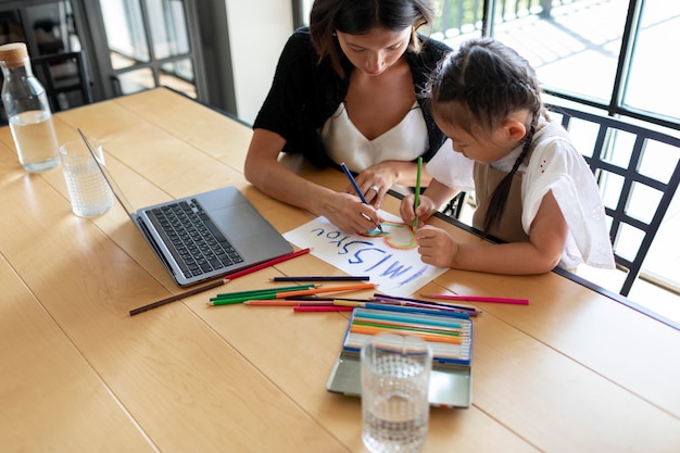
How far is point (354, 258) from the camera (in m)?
1.258
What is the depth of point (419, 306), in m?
1.072
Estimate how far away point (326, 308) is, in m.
1.100
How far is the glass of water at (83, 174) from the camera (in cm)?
144.4
